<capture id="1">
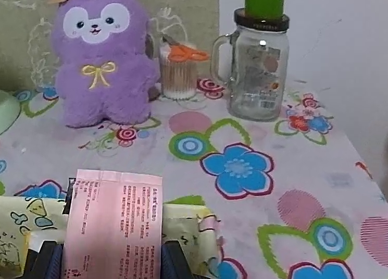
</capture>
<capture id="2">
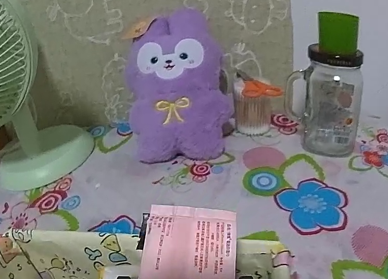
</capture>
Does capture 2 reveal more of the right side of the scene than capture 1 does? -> No.
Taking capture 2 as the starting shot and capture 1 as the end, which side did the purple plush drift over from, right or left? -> Right.
